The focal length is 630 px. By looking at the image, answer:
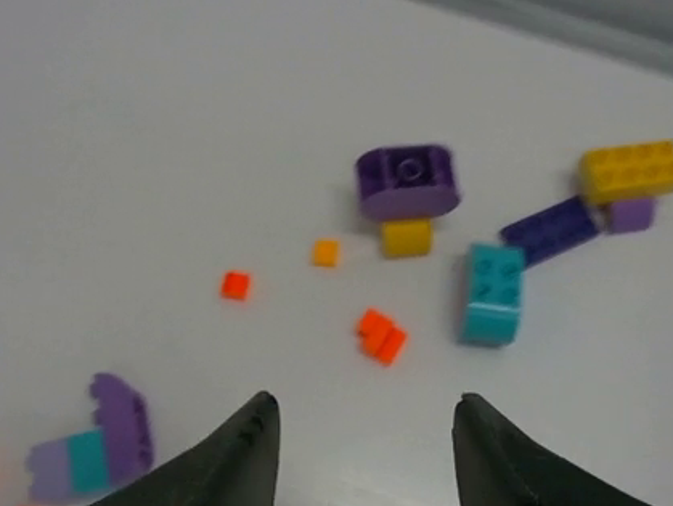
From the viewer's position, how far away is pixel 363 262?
0.418m

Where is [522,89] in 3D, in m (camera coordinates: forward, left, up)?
(0.477, -0.140, 0.122)

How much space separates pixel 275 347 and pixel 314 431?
0.189ft

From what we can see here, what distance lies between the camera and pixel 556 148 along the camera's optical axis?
45.5 centimetres

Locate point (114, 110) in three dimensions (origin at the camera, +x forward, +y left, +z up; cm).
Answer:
(47.0, 15.8, 10.1)

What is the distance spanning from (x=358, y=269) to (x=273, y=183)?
86 millimetres

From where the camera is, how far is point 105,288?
41.2 centimetres

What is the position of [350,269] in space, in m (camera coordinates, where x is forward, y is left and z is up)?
(0.416, -0.010, -0.011)

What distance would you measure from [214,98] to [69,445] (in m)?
0.259

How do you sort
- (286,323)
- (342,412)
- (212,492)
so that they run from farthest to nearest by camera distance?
(286,323) > (342,412) > (212,492)

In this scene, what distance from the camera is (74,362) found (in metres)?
0.391

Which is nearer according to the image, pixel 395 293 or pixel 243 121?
pixel 395 293

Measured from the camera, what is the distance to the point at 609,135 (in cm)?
45.9

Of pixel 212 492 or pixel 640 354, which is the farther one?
pixel 640 354

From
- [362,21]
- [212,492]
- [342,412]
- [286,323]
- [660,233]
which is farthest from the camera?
[362,21]

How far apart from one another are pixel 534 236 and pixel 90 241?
292 millimetres

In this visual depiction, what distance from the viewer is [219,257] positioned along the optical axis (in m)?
0.420

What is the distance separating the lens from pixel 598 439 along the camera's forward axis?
36.8 centimetres

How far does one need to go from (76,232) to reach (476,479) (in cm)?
37.8

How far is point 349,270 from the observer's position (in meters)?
0.416

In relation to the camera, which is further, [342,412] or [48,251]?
[48,251]

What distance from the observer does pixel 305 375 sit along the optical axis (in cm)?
38.7

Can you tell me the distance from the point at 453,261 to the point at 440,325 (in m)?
0.046
